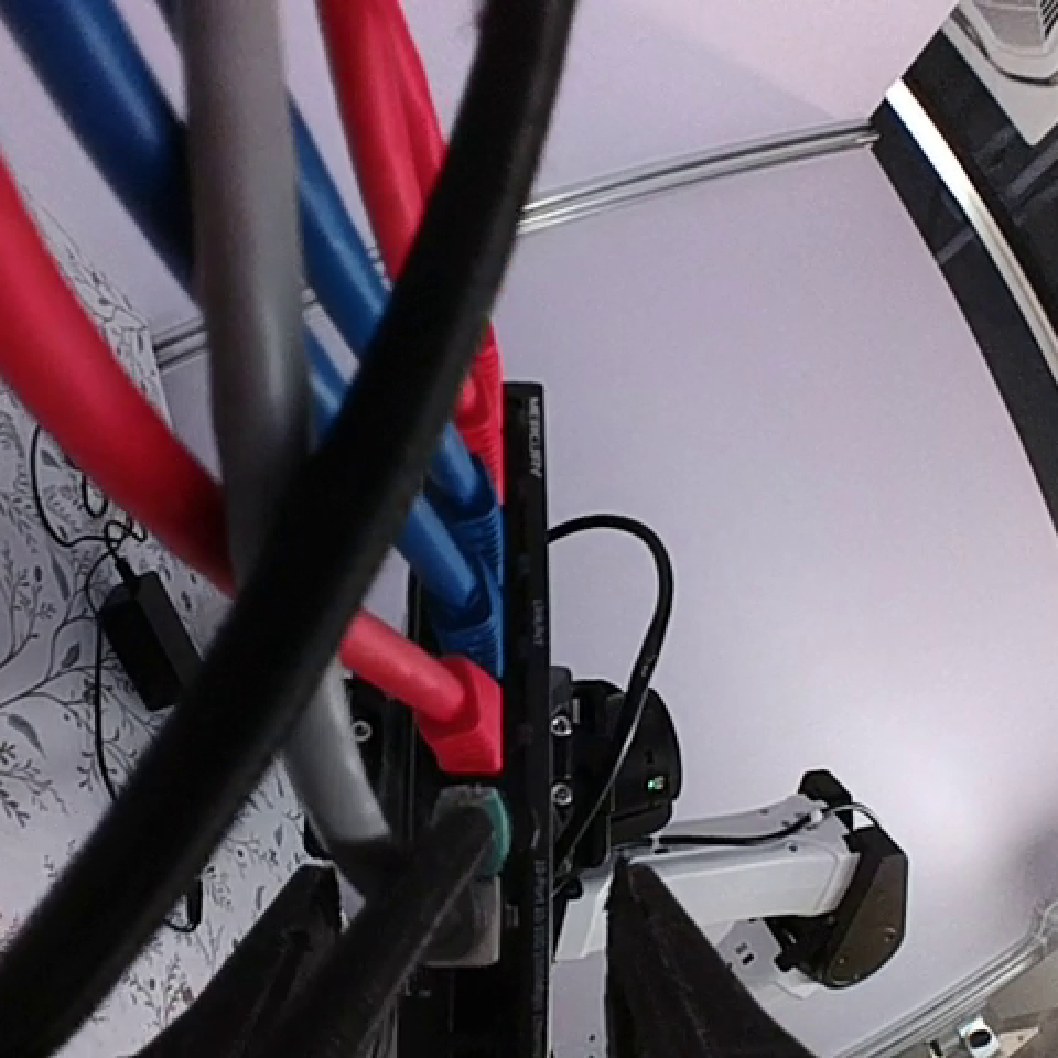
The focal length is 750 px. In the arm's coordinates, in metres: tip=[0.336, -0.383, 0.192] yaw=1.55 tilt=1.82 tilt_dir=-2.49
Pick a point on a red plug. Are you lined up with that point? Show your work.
Red plug: at (468, 743)
Where the gripper would land, going straight down: (475, 898)
Offset right in the picture ≈ -0.020 m
Offset up in the picture ≈ -0.007 m, after correcting for the viewing angle (in raw pixels, the point is above the landing spot)
Picture right, in the arm's axes = (cos(yaw), sin(yaw)) = (cos(1.55), sin(1.55)) = (0.021, 1.000)
Picture up, in the arm's axes = (-sin(yaw), cos(yaw)) = (-1.000, 0.021)
Move = offset right * picture right + offset up * picture up = -0.020 * (0.021, 1.000) + (-0.007) * (-1.000, 0.021) = (0.007, -0.020) m
Target = tip + move = (0.336, -0.383) + (0.007, -0.020) = (0.343, -0.403) m
Distance to move = sqrt(0.007^2 + (-0.020)^2) = 0.021 m
Lined up (within 0.02 m)? 0.021 >= 0.02, so no
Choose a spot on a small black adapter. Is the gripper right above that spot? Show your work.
Small black adapter: at (139, 622)
Where the gripper would land, going straight down: (475, 898)
Offset right in the picture ≈ -0.141 m
Offset up in the picture ≈ 0.299 m
Picture right, in the arm's axes = (cos(yaw), sin(yaw)) = (cos(1.55), sin(1.55)) = (0.021, 1.000)
Picture up, in the arm's axes = (-sin(yaw), cos(yaw)) = (-1.000, 0.021)
Move = offset right * picture right + offset up * picture up = -0.141 * (0.021, 1.000) + 0.299 * (-1.000, 0.021) = (-0.302, -0.135) m
Target = tip + move = (0.336, -0.383) + (-0.302, -0.135) = (0.034, -0.518) m
Distance to move = sqrt((-0.302)^2 + (-0.135)^2) = 0.331 m
Lined up (within 0.02 m)? 0.331 >= 0.02, so no
